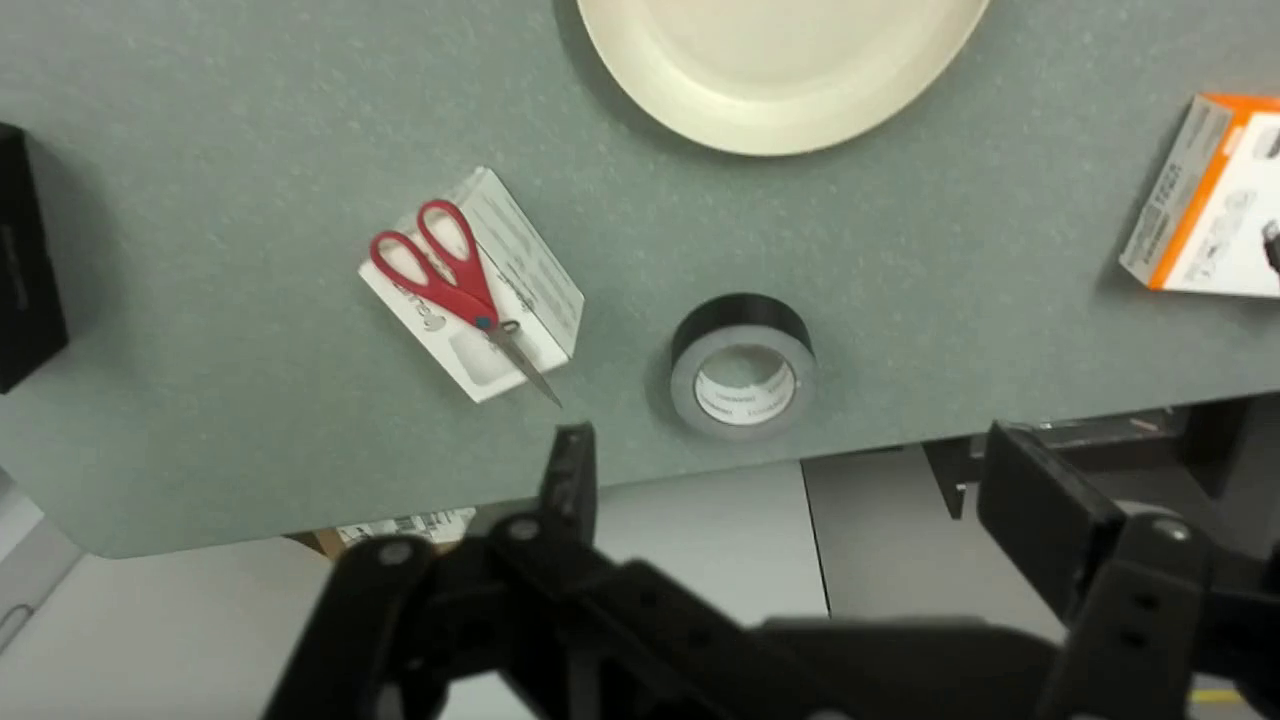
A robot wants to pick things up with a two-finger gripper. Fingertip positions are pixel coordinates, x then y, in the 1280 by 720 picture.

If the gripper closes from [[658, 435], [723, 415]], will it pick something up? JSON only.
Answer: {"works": false, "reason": "finger_hits_object"}

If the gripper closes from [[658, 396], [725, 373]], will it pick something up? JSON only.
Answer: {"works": true}

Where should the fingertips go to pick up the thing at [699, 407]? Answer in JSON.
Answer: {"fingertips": [[660, 371], [712, 366]]}

